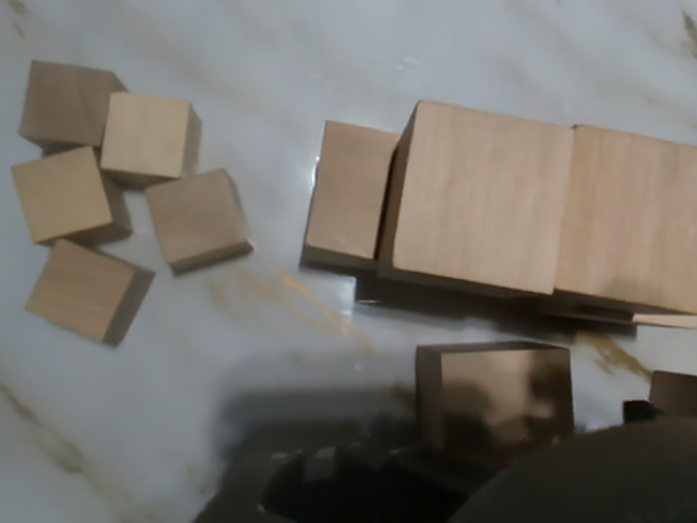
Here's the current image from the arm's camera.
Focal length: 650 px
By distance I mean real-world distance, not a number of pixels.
* **line length point (565, 435) to point (25, 307):** 19.9cm.
* **point (25, 307) depth estimate:** 24.4cm.
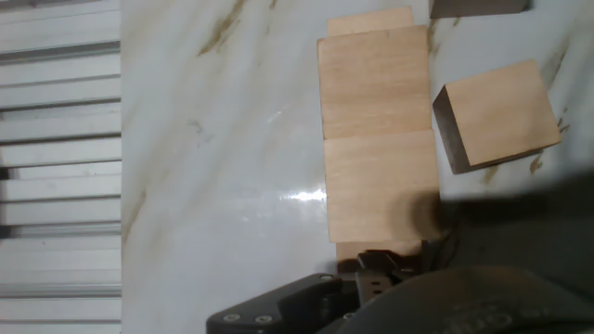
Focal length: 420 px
* **line length point (304, 173) to point (189, 233):** 9.3cm.
* **point (189, 233) depth estimate:** 30.0cm.
